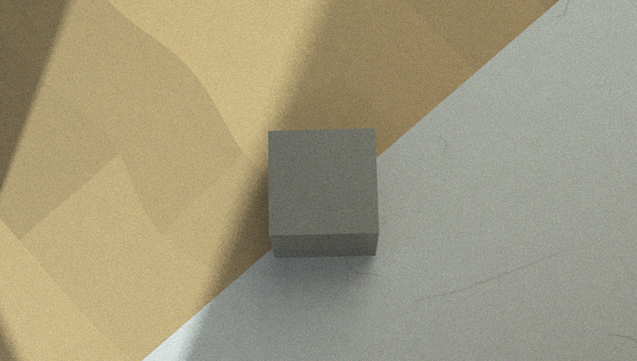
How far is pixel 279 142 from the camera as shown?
0.416 metres

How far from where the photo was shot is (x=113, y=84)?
467 mm

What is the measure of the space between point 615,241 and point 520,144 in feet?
0.179

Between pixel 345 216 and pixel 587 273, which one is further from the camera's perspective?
pixel 587 273

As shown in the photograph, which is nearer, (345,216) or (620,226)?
(345,216)

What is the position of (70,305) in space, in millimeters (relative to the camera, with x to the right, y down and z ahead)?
(-98, 50, 442)

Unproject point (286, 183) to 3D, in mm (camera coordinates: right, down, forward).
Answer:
(-12, 1, 412)

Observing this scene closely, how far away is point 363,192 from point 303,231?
1.05 inches

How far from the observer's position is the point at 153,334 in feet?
1.439

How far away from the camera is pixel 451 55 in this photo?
1.536ft

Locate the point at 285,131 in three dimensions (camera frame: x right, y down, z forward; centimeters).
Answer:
(-1.2, -1.8, 41.8)

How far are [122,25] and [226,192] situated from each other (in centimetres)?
8.7

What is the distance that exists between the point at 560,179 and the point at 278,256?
0.390ft

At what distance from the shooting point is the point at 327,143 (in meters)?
0.416

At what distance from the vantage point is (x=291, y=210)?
40.9 centimetres

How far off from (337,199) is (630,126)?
5.26 inches

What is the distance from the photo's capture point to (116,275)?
0.445m

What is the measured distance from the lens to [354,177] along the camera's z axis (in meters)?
0.412

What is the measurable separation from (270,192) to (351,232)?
0.034 meters

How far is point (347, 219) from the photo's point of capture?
408mm
